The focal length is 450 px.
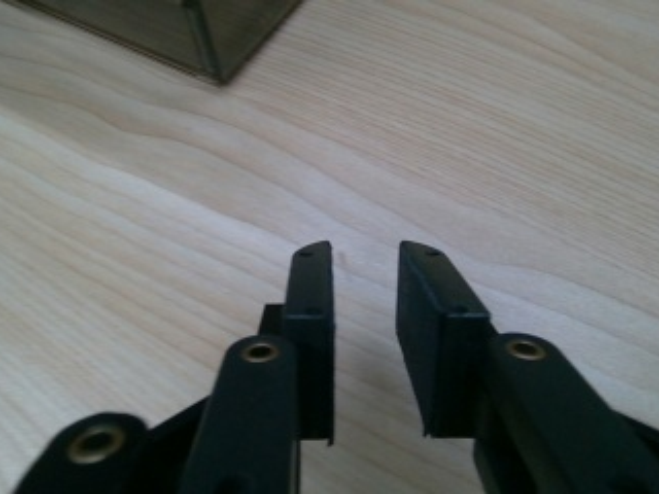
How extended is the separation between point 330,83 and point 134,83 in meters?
0.075

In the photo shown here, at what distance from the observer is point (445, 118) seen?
16.2 centimetres

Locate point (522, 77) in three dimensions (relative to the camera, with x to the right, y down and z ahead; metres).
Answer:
(0.073, -0.065, 0.170)

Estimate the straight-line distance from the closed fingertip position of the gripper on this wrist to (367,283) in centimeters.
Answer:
2.2

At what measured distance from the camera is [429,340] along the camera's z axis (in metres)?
0.077

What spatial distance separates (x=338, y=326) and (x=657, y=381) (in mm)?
87

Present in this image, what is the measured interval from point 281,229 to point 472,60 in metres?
0.103

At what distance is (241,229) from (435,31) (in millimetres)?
116

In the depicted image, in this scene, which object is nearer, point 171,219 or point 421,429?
point 421,429

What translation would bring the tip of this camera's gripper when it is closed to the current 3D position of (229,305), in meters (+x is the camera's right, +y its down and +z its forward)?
(-0.037, 0.011, 0.018)

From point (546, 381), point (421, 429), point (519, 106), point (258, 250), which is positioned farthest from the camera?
point (519, 106)

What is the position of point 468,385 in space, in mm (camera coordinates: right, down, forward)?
(23, 23, 75)

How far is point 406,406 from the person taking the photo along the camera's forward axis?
0.385 ft

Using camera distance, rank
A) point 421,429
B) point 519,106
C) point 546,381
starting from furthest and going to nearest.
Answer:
point 519,106, point 421,429, point 546,381

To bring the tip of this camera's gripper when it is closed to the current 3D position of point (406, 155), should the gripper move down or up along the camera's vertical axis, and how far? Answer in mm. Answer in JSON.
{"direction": "up", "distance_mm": 38}

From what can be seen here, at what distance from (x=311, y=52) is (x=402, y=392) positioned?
0.133 m

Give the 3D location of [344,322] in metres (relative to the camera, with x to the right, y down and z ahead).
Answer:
(0.004, 0.021, 0.128)

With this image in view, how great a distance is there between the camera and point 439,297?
0.252 ft

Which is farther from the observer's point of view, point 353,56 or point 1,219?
point 353,56

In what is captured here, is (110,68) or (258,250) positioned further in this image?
(110,68)

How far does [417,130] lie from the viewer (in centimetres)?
15.9

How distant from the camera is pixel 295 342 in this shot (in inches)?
2.93

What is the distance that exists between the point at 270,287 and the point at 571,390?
8.9 centimetres

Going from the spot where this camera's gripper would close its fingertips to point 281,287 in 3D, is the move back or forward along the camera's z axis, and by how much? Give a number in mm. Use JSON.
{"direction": "forward", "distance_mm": 20}

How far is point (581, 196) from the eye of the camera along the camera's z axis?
147 millimetres

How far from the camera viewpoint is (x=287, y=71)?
17.3 cm

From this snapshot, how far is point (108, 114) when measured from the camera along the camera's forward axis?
0.165 m
